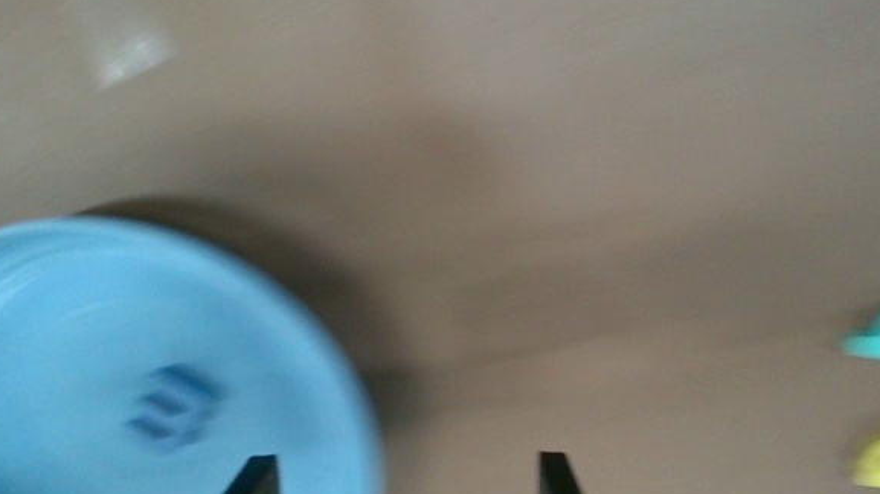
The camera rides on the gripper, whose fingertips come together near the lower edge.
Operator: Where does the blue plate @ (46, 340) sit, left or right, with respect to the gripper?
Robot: Left.
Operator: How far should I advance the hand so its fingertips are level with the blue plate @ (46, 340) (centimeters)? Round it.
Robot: Roughly 8 cm.
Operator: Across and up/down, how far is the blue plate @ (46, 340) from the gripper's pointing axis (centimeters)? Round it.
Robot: 15 cm left, 2 cm up.
